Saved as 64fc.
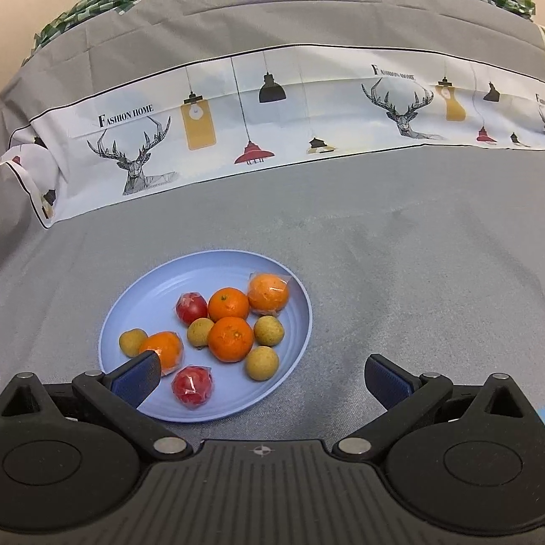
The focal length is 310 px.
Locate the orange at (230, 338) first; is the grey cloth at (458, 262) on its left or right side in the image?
Right
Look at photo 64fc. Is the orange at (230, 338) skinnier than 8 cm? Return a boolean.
True
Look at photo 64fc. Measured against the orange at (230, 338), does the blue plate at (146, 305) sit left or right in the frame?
Left
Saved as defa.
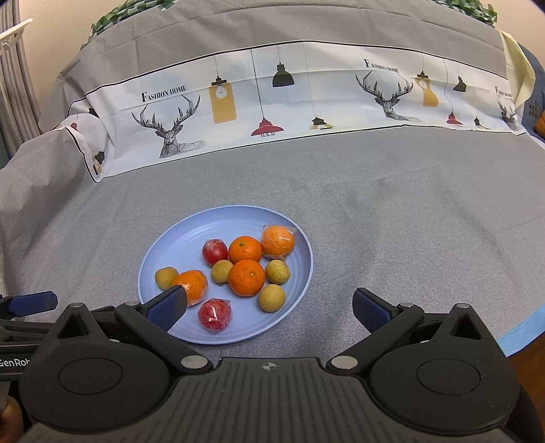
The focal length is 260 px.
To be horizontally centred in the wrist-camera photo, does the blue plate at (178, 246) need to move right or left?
Right
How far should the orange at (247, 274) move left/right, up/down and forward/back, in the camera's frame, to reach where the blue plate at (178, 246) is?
Left 9.8 cm, then up 2.1 cm, then forward 7.3 cm
